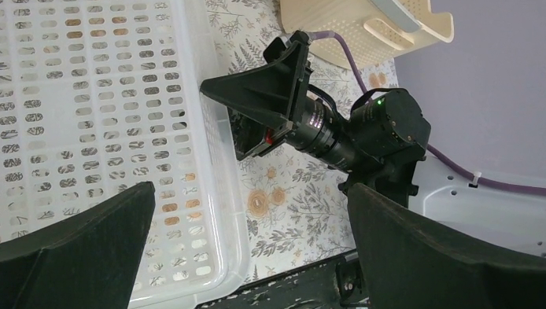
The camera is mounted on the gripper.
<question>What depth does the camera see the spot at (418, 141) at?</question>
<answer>Approximately 0.333 metres</answer>
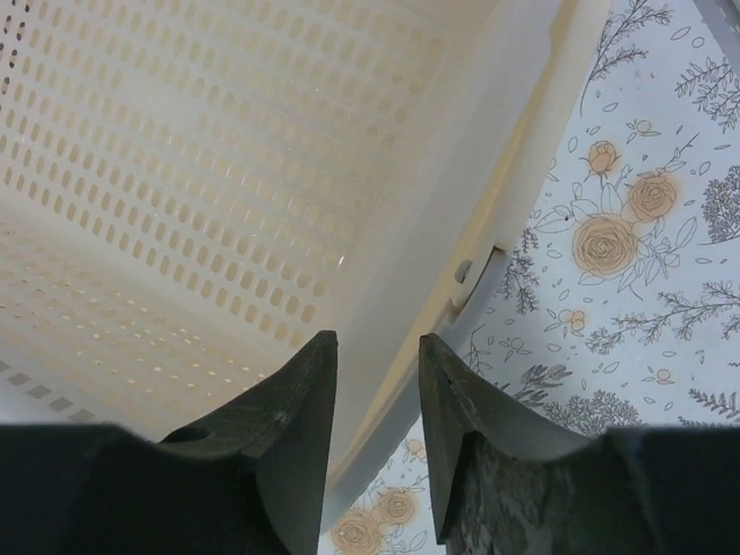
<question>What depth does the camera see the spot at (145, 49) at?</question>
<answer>Approximately 0.266 metres</answer>
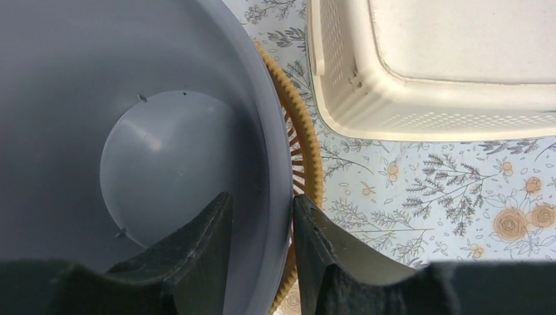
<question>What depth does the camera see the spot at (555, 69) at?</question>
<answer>Approximately 0.256 metres</answer>
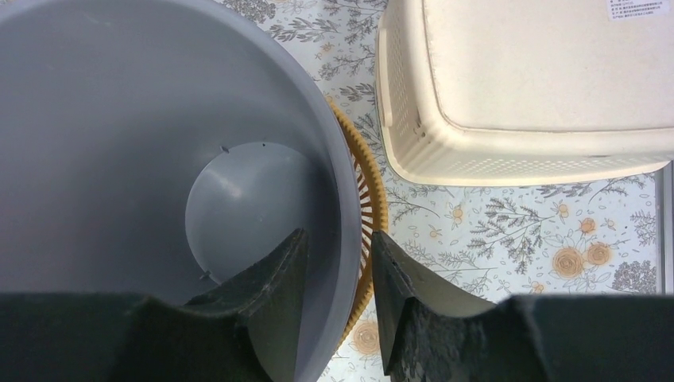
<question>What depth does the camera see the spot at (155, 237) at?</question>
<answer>Approximately 0.355 metres</answer>
